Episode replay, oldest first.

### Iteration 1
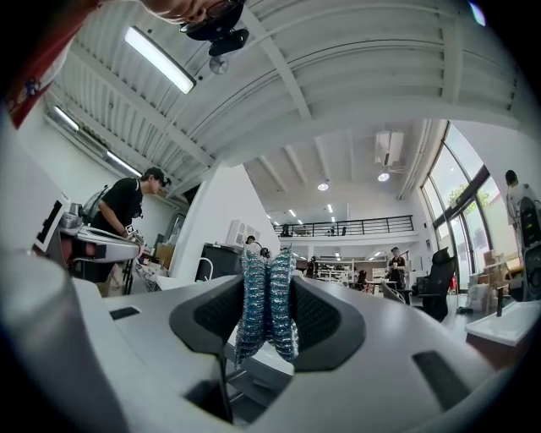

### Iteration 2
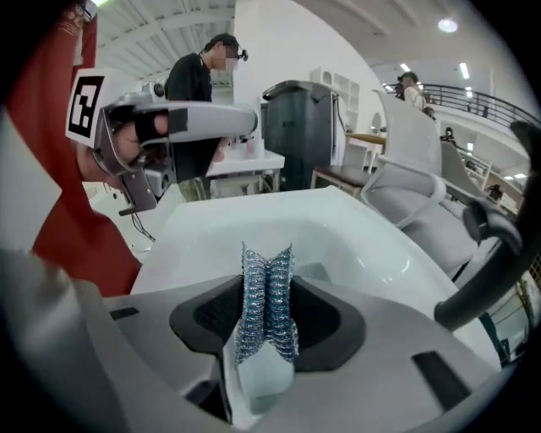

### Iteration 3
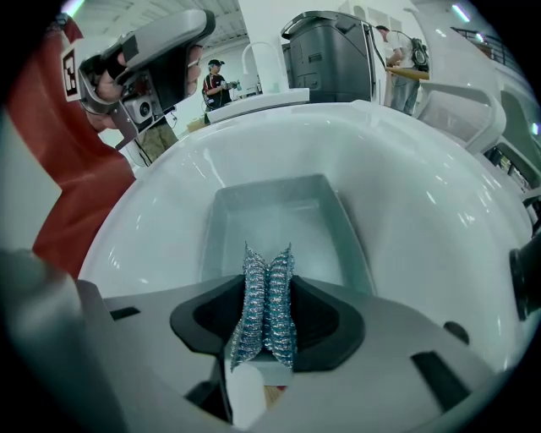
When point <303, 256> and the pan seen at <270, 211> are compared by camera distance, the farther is the pan seen at <270, 211>.
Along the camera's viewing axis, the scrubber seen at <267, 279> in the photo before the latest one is 0.09m out.
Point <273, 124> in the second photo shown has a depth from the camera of 0.98m.
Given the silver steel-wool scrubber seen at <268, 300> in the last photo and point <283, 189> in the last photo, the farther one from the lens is point <283, 189> in the last photo.
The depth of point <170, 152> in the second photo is 0.11m.
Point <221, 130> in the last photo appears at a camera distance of 0.17m.
